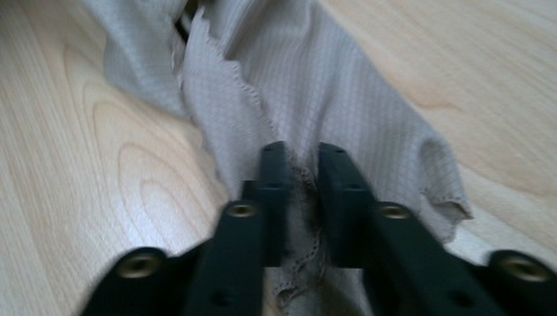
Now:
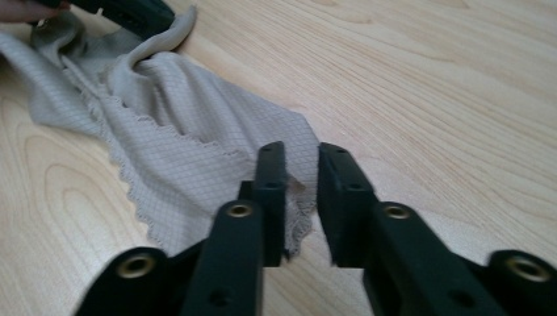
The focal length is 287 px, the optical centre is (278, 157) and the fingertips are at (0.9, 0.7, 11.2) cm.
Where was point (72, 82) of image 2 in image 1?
[165, 36]
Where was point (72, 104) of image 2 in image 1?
[159, 74]
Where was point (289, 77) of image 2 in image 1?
[436, 63]
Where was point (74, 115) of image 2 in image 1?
[160, 89]
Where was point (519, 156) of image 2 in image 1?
out of view
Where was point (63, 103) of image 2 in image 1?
[148, 72]
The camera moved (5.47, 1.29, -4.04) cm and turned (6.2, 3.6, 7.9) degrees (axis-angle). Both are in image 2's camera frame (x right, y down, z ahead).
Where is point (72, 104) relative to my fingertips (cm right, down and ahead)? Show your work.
Match in image 1: (159, 74)
Lens distortion: small
With the camera's turn undone = (159, 74) rotated by (-6.2, -3.6, -7.9) degrees = (132, 123)
Shift in x = 132 - 72 = 60 px
Pixels from centre = 132 - 278 = -146 px
Depth = (focal length * move right - pixels from centre * move ahead) / shift = (287 * 5.47 - (-146) * (-4.04)) / 60 = (1569.89 - 589.84) / 60 = 980.05 / 60 = 16.3 cm
Right of the camera = (x - centre x) * depth / focal length = (72 - 278) * 16.3 / 287 = -11.7 cm
Down from the camera = (y - centre y) * depth / focal length = (104 - 157) * 16.3 / 287 = -3.0 cm
Offset = (right, down, depth) - fingertips = (-11.7, -3.0, 16.3) - (0.9, 0.7, 11.2) = (-12.6, -3.7, 5.1) cm
Between the fingers? no
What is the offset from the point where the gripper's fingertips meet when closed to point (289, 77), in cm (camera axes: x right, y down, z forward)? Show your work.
Match in image 1: (436, 63)
Lens distortion: small
With the camera's turn undone = (436, 63) rotated by (-6.2, -3.6, -7.9) degrees = (397, 80)
Shift in x = 397 - 289 = 108 px
Pixels from centre = 397 - 278 = 119 px
Depth = (focal length * move right - pixels from centre * move ahead) / shift = (287 * 5.47 - 119 * (-4.04)) / 108 = (1569.89 - (-480.76)) / 108 = 2050.65 / 108 = 19.0 cm
Right of the camera = (x - centre x) * depth / focal length = (289 - 278) * 19.0 / 287 = 0.7 cm
Down from the camera = (y - centre y) * depth / focal length = (77 - 157) * 19.0 / 287 = -5.3 cm
Offset = (right, down, depth) - fingertips = (0.7, -5.3, 19.0) - (0.9, 0.7, 11.2) = (-0.2, -6.0, 7.8) cm
Between the fingers? no
